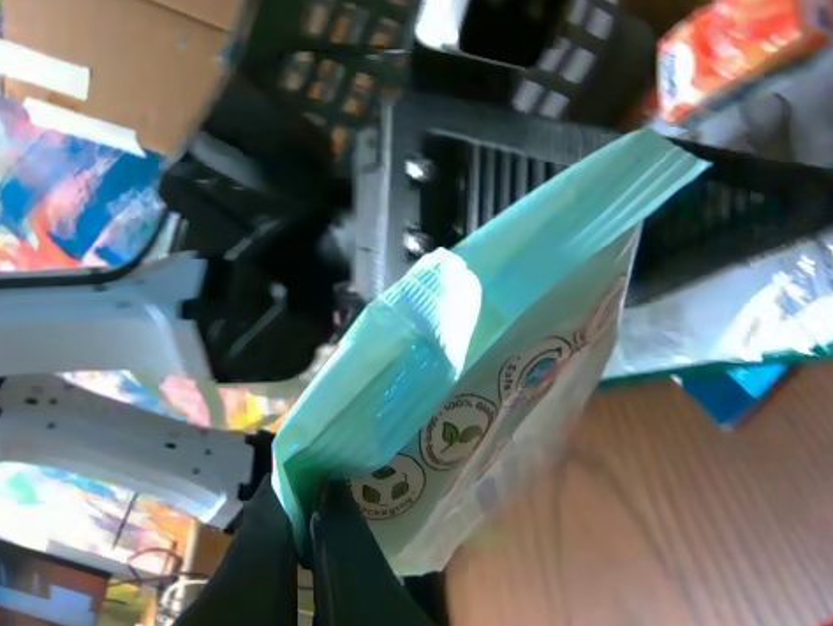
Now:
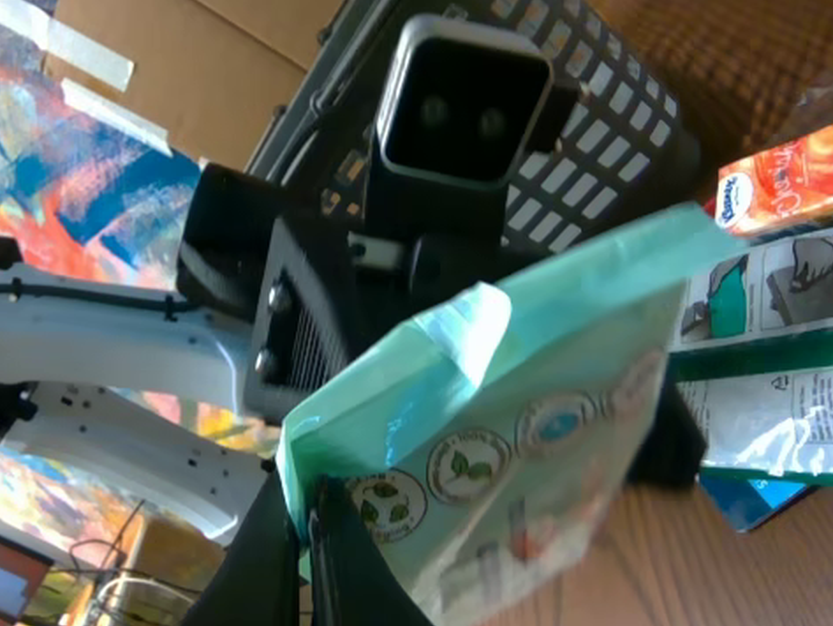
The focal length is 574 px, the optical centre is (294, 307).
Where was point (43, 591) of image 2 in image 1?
[109, 604]
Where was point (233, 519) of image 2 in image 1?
[221, 497]
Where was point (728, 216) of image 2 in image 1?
[673, 92]
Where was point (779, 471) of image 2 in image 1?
[757, 356]
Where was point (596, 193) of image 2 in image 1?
[544, 101]
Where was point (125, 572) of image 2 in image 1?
[184, 575]
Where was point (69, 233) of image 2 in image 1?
[64, 251]
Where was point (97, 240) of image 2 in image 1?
[92, 253]
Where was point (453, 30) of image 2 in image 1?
moved
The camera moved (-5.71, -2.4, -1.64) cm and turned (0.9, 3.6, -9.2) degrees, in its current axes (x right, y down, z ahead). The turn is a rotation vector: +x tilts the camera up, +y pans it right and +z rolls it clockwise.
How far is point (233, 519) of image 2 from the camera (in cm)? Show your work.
Match in image 1: (221, 497)
Lens distortion: small
Corrected for the turn = (221, 497) rotated by (-0.9, -3.6, 9.2) degrees = (153, 492)
Disparity in x = 153 - 233 = -80 px
Pixels from centre = 153 - 294 = -141 px
Depth = (focal length * move right - pixels from centre * move ahead) / disparity = (574 * (-5.71) - (-141) * (-1.64)) / (-80) = (-3277.54 - 231.24) / (-80) = -3508.78 / (-80) = 43.9 cm
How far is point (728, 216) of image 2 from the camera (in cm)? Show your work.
Match in image 1: (673, 92)
Lens distortion: small
Corrected for the turn = (673, 92) rotated by (-0.9, -3.6, 9.2) degrees = (649, 168)
Disparity in x = 649 - 728 = -79 px
Pixels from centre = 649 - 294 = 355 px
Depth = (focal length * move right - pixels from centre * move ahead) / disparity = (574 * (-5.71) - 355 * (-1.64)) / (-79) = (-3277.54 - (-582.2)) / (-79) = -2695.34 / (-79) = 34.1 cm
